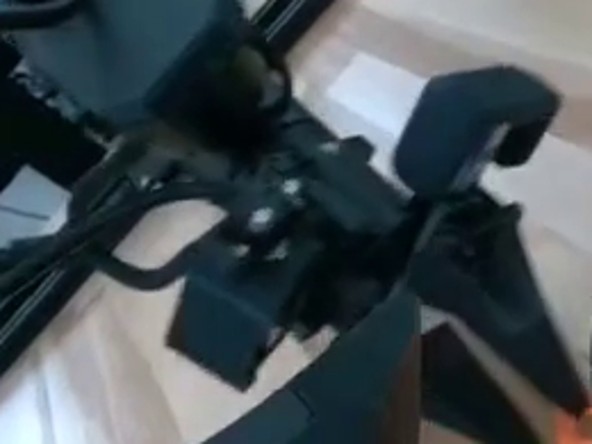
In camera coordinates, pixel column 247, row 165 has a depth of 299 millimeters.
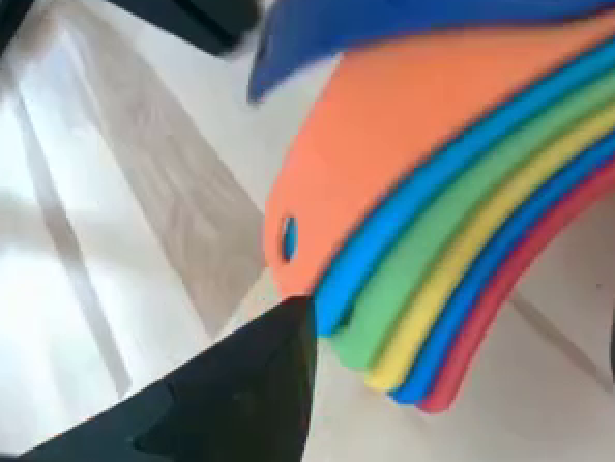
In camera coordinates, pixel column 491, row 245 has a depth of 115 millimeters.
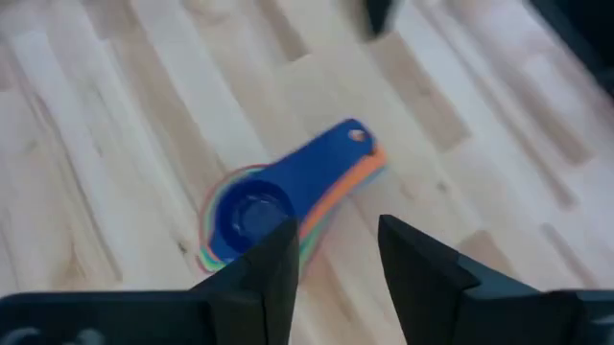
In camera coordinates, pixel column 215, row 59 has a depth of 301 millimeters.
